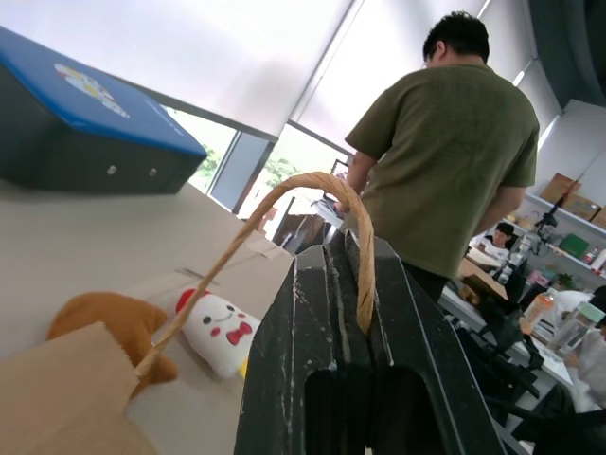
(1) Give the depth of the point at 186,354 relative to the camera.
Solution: Its depth is about 35.4 cm.
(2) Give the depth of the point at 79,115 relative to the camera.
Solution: Its depth is about 39.8 cm.
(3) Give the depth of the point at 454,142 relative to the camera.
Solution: Its depth is about 95.9 cm.
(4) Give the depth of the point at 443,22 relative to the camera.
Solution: Its depth is about 102.0 cm.
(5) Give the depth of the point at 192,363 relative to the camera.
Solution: Its depth is about 34.8 cm.
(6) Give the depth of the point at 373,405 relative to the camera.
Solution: Its depth is about 6.0 cm.
